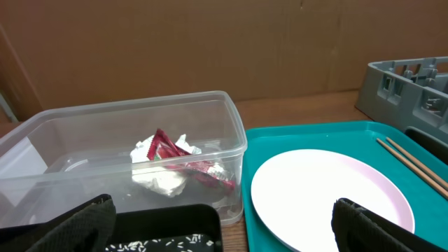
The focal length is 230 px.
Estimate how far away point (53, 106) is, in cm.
61.3
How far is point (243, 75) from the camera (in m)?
0.594
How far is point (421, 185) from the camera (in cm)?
31.5
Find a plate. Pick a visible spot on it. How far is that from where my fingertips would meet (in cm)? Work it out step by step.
Where the fingertips would meet: pixel (222, 207), depth ≈ 9.5 cm
Plate: pixel (305, 178), depth ≈ 33.5 cm
Ahead = object depth − fingertip depth = 33.5 − 9.5 = 24.0 cm
Right of the fingertips ≈ 12.1 cm
Down from the fingertips ≈ 4.2 cm
Straight-line distance = √(ahead² + right² + down²) = √(24.0² + 12.1² + 4.2²) = 27.2 cm
